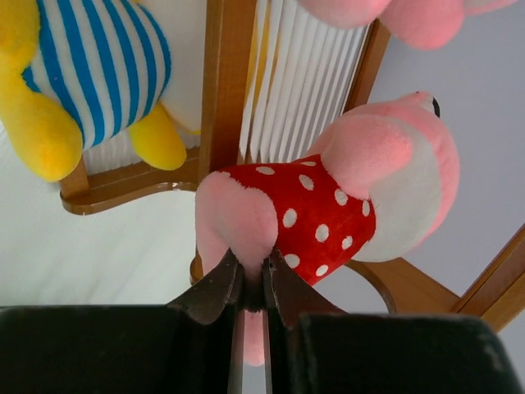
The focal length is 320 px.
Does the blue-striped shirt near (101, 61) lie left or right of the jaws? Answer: left
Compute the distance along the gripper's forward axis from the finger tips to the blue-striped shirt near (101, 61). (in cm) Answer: 7.5 centimeters
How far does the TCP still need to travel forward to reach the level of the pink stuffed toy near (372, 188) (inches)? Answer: 1.0 inches
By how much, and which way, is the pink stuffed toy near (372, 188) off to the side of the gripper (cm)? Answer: right: 5.8 centimeters
